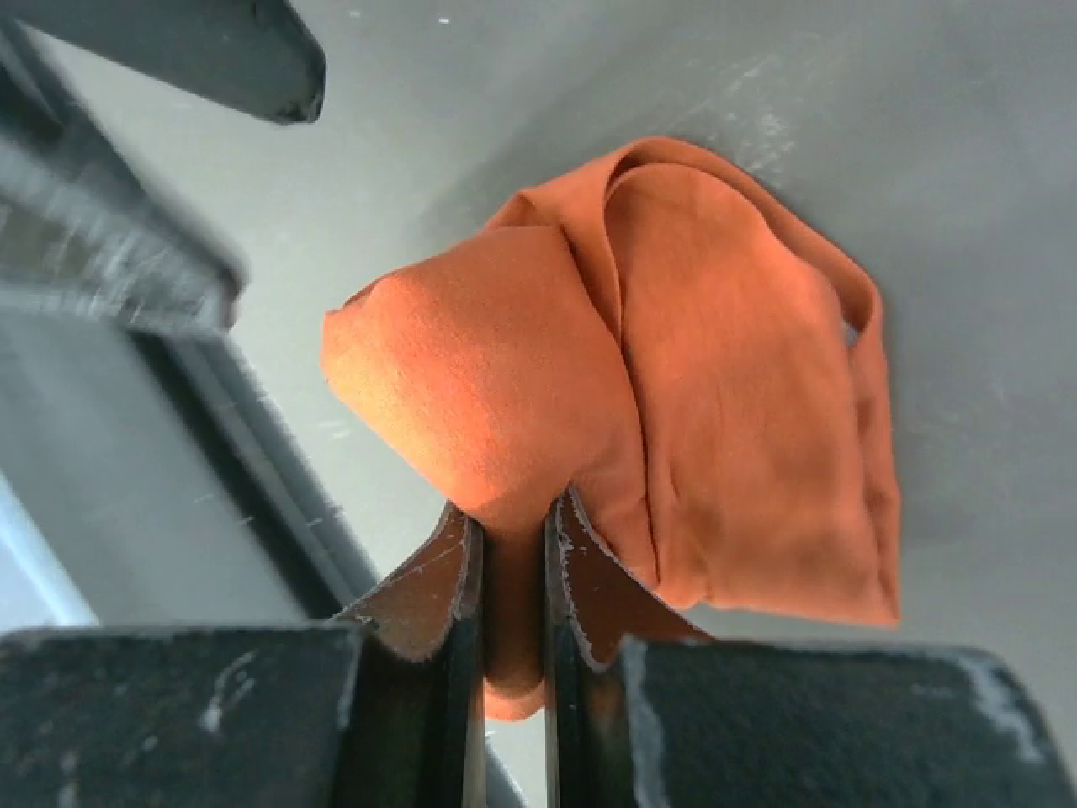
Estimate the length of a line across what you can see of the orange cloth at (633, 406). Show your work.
Physical span ≈ 9.5 cm
Edge pixels: (538, 188), (721, 606)
Span in the image = sqrt((721 - 538)^2 + (606 - 188)^2) = 456 px
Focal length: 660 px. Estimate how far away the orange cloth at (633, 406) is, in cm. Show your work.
Depth = focal length * physical span / span in the image = 660 * 9.5 / 456 = 13.8 cm
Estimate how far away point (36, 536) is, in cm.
26.5
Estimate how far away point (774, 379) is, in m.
0.121
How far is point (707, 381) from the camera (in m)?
0.127
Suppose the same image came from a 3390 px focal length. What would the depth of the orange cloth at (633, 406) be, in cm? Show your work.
Depth = focal length * physical span / span in the image = 3390 * 9.5 / 456 = 70.6 cm
